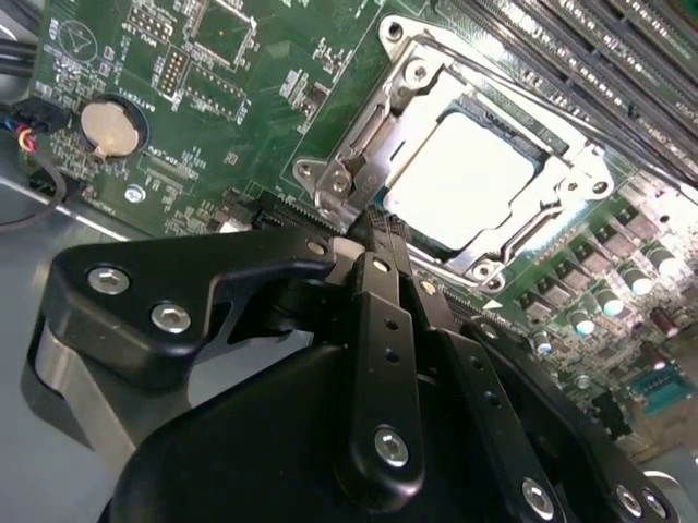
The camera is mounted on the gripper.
the surface at <530, 236> depth (from camera):
16.7 centimetres
distance camera to the surface at <481, 35>:
13.1 centimetres
distance between the surface at <192, 213> and the surface at <317, 114>:
6.6 centimetres
3D distance between the surface at <530, 236> and the surface at <60, 190>:
17.7 centimetres
the surface at <556, 49> depth value:
13.2 centimetres
camera range to the surface at <549, 441>:
9.4 centimetres
